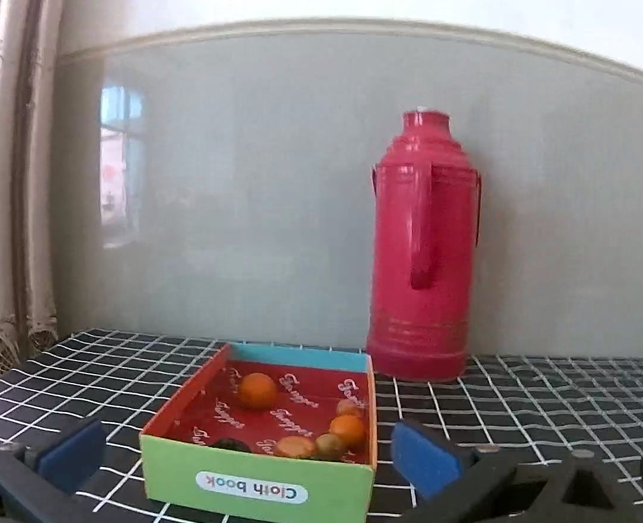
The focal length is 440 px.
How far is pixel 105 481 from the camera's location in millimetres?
291

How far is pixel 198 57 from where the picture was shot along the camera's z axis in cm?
71.2

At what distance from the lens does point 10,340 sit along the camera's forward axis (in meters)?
0.62

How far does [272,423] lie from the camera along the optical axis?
42.8cm

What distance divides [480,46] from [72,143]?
0.77 metres

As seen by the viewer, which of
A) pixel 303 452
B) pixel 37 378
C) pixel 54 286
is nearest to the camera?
pixel 303 452

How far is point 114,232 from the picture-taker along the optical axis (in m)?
0.74

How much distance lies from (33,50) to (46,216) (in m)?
0.32

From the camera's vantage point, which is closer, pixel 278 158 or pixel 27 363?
pixel 27 363

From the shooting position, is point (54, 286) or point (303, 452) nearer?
point (303, 452)

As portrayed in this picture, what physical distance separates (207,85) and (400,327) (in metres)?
0.51

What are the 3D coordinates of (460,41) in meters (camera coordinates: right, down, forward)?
(0.253, -0.386, 0.680)

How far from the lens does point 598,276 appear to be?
0.69 meters

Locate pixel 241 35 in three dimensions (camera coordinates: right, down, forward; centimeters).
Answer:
(-12.5, -40.5, 70.4)

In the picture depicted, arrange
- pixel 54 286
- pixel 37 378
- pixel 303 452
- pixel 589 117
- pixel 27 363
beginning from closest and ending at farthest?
pixel 303 452 → pixel 37 378 → pixel 27 363 → pixel 589 117 → pixel 54 286

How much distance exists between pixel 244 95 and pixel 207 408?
52.2cm

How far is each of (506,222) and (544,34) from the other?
1.248ft

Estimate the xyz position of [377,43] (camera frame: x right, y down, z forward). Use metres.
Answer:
(0.106, -0.373, 0.691)

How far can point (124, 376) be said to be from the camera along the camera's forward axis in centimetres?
51.8

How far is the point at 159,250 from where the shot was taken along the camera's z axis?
74.2 centimetres

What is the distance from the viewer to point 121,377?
0.51 m

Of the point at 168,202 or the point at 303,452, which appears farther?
the point at 168,202

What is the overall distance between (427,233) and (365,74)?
1.082ft
